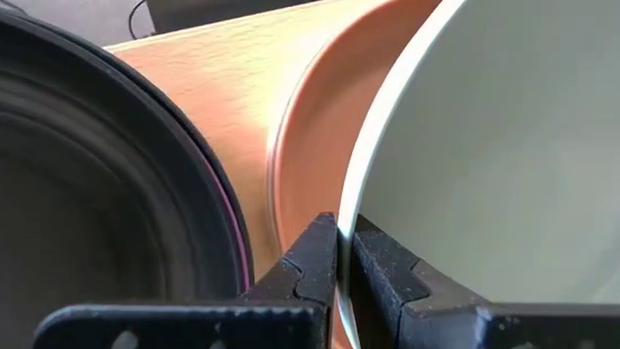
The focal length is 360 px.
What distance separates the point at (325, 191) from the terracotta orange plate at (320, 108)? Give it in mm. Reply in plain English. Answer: Approximately 42 mm.
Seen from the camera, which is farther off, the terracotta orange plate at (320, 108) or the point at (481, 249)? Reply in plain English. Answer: The terracotta orange plate at (320, 108) is deeper.
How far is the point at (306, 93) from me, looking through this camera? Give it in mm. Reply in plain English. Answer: 154 mm or so.
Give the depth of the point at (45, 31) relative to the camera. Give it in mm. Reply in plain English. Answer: Close to 108 mm.
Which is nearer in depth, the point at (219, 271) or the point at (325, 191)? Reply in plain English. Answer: The point at (219, 271) is in front.
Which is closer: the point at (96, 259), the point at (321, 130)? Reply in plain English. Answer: The point at (96, 259).
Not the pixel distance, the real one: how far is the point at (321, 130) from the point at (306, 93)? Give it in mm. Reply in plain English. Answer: I get 27 mm.
